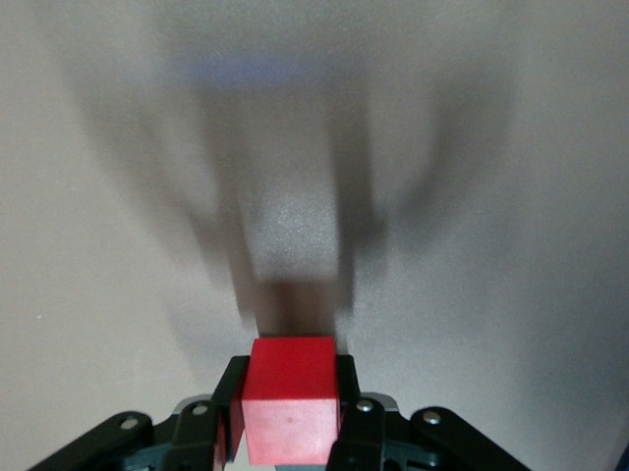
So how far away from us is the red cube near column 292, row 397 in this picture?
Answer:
135 mm
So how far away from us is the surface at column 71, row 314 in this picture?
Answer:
168 mm
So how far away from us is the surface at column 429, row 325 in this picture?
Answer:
173 mm
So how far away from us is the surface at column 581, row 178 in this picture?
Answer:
136 mm
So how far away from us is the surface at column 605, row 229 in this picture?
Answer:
147 mm
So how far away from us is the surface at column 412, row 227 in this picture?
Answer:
146 mm
